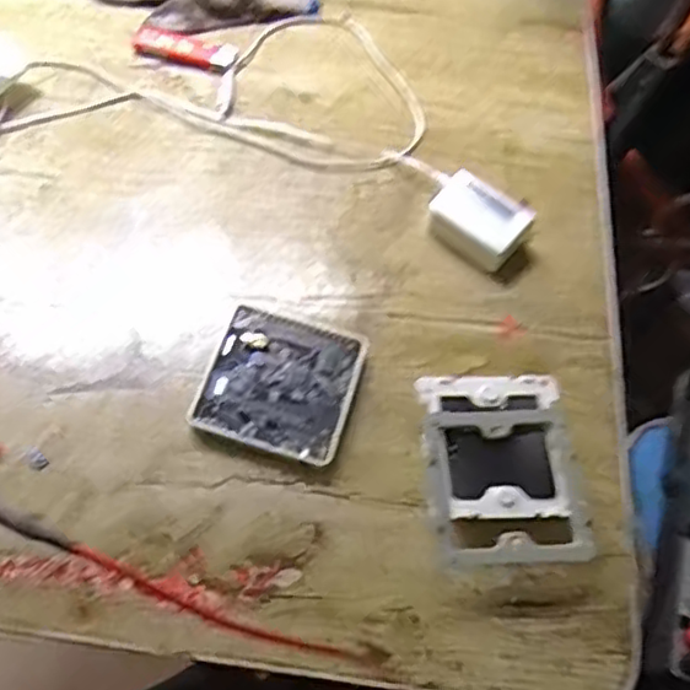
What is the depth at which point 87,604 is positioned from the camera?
15.41 inches

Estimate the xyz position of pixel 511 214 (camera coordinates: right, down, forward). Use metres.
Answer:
(0.110, -0.087, 0.498)

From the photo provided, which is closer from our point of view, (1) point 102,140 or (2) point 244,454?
(2) point 244,454

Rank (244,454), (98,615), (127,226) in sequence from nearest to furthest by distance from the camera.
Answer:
(98,615) → (244,454) → (127,226)

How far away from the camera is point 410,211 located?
53.3 cm

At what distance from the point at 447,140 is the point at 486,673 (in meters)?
0.367

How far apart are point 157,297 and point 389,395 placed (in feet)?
0.535

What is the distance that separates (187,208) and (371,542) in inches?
10.22

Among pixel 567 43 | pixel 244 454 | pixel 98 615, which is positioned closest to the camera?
pixel 98 615

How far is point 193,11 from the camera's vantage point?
60.0cm

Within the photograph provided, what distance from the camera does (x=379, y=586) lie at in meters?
0.410

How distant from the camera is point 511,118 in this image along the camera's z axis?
0.586 m

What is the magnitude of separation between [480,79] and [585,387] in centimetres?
27.4

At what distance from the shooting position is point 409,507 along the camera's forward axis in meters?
0.430

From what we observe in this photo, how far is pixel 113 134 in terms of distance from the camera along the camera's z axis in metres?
0.548

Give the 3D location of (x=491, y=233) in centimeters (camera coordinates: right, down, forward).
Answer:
(9.6, -7.3, 49.4)

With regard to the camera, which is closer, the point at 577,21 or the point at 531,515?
the point at 531,515

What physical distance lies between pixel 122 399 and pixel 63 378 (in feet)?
0.130

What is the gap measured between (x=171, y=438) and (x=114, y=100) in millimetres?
286

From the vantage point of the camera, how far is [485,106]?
1.930 ft

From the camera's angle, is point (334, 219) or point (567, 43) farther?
point (567, 43)

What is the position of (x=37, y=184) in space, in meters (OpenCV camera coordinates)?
(-0.219, -0.114, 0.517)

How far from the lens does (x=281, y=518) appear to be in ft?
1.386
